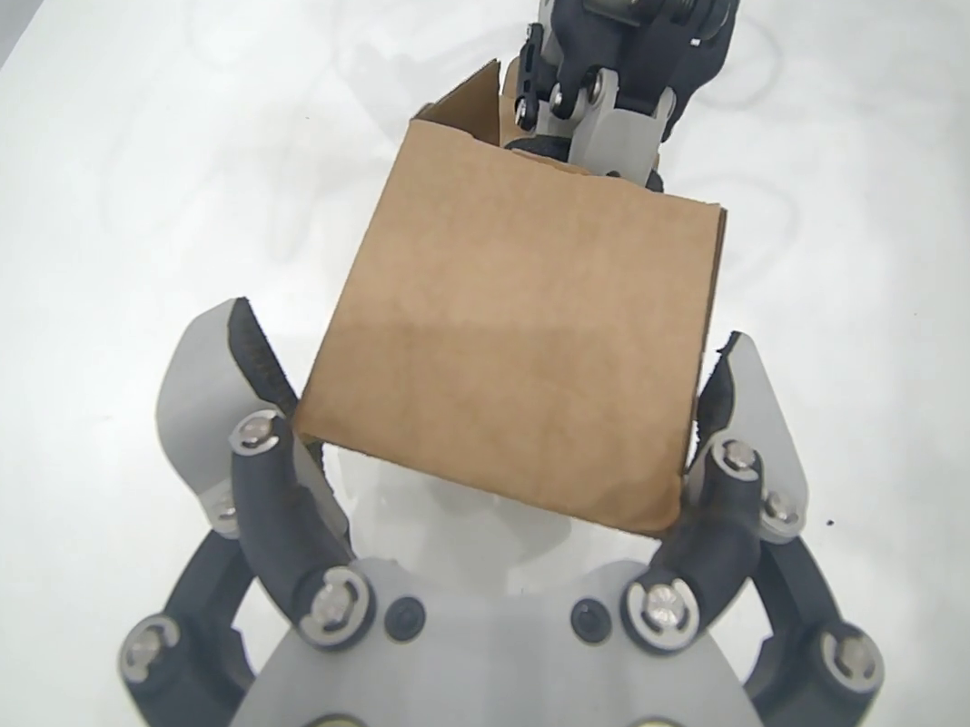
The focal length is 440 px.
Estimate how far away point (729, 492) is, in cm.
7.4
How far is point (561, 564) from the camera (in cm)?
15.4
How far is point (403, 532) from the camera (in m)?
0.154
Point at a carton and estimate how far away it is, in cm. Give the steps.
Position in the image: (530, 337)
Edges: (363, 237), (707, 337)
Size in pixels = sqrt((707 - 363)**2 + (337 - 237)**2) = 358 px
Physical size ~ 8.8 cm
Depth = focal length * physical size / size in pixels = 440 * 8.8 / 358 = 10.8 cm
